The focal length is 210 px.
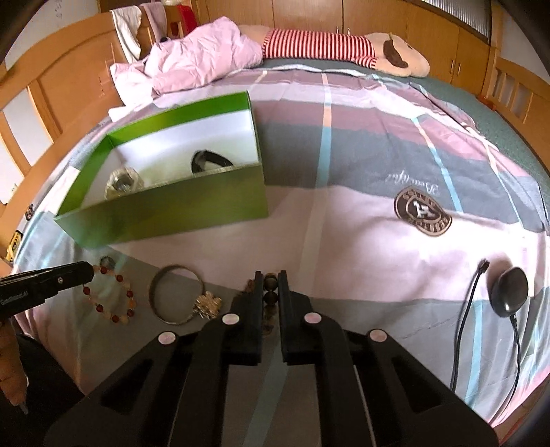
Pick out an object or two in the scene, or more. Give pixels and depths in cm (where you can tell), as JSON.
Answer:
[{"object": "rumpled pink quilt", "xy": [199, 58], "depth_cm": 51.0}, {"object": "red-and-cream bead bracelet", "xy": [110, 299]}, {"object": "bed stand wooden wardrobe doors", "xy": [378, 17]}, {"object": "striped plush toy", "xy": [343, 51], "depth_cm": 68.0}]

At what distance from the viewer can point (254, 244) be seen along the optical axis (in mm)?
205

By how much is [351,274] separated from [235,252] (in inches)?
4.39

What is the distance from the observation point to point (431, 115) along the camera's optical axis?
14.18 inches

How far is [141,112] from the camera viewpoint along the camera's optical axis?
0.45m

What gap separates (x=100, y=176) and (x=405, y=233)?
445 mm

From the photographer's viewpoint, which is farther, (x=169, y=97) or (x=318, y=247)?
(x=169, y=97)

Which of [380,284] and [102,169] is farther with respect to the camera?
[102,169]

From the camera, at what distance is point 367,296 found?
16.5cm

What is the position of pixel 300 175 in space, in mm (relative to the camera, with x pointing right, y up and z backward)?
(36, 62, -258)

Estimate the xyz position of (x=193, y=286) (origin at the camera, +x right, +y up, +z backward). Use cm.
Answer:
(-7.3, -5.8, -18.3)

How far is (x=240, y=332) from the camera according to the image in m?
0.07

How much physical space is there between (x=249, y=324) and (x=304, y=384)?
0.10 meters

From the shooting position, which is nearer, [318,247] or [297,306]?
[297,306]

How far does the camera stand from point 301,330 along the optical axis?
7.0 cm

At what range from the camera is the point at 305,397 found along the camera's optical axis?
0.394ft

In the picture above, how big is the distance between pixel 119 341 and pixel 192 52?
786mm

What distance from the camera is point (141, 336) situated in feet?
0.50
